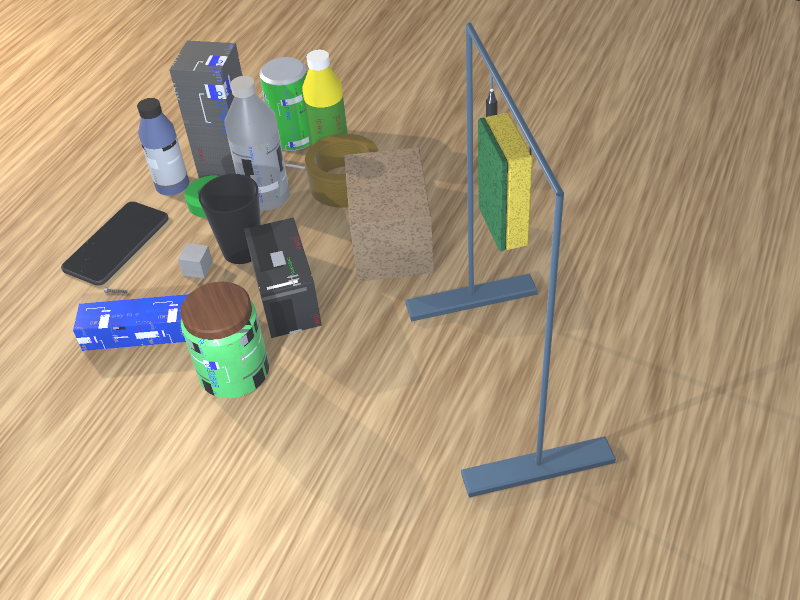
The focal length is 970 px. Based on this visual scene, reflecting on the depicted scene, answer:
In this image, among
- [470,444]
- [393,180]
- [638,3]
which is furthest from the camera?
[638,3]

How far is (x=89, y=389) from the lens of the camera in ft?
3.712

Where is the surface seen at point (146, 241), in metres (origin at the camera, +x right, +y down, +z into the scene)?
(-0.341, -0.079, 1.299)

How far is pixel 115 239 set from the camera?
1296 millimetres

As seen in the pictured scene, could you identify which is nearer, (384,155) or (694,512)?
(694,512)

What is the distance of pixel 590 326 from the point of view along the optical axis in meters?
1.152

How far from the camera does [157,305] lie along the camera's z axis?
1.164m

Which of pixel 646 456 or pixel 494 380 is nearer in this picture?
pixel 646 456

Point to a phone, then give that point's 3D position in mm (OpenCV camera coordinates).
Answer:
(114,243), at (-382, -76, 1291)

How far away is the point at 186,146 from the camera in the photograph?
144.1cm

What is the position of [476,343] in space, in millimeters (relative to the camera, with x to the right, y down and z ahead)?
(91, 52, 1144)

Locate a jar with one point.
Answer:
(224, 339)

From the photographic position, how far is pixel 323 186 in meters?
1.307

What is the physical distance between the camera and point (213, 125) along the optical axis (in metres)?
1.301

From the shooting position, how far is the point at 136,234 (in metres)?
1.301

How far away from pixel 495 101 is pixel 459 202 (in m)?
0.434

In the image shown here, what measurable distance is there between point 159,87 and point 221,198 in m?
0.403

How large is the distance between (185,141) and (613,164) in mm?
631

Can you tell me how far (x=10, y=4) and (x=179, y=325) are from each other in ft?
3.124
